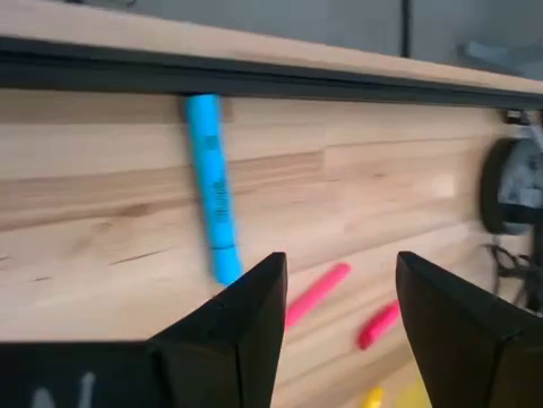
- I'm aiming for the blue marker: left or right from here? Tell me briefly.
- Left!
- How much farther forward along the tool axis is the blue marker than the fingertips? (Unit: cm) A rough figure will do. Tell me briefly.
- It's 12 cm.
